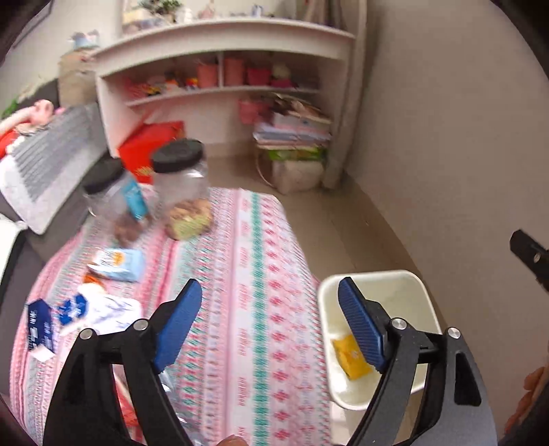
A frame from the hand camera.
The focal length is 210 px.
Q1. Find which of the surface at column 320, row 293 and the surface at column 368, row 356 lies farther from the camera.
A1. surface at column 320, row 293

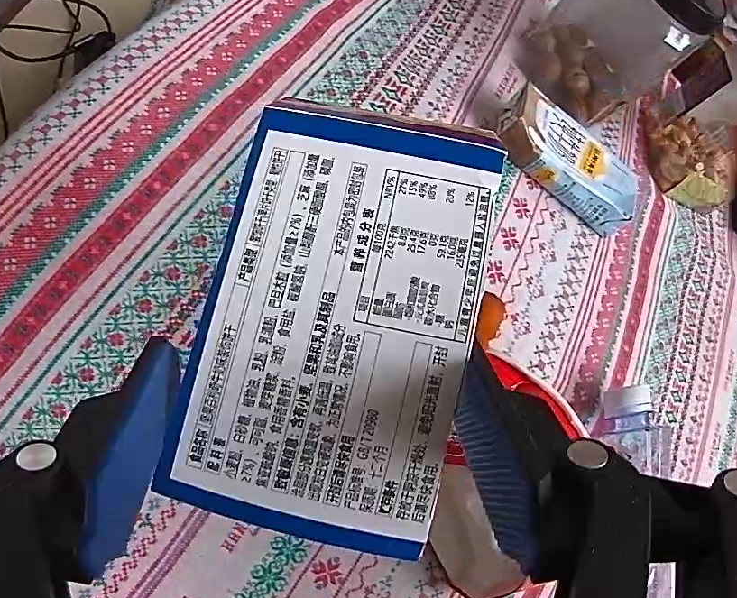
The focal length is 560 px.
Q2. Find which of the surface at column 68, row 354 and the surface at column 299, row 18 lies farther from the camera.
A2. surface at column 299, row 18

